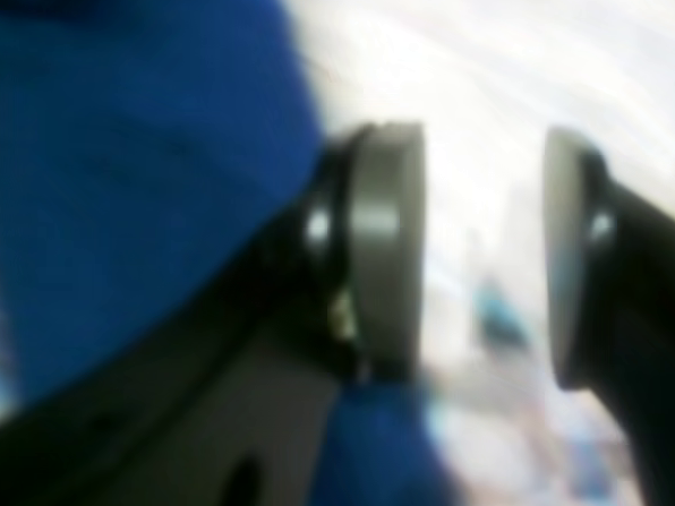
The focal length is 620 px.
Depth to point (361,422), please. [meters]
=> 0.247 m
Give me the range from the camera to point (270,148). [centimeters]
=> 26.1 cm
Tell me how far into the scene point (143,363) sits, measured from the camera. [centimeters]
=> 7.2 cm
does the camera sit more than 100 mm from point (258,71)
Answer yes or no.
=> yes
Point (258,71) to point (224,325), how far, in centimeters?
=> 20.5 cm
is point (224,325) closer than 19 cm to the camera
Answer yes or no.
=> yes
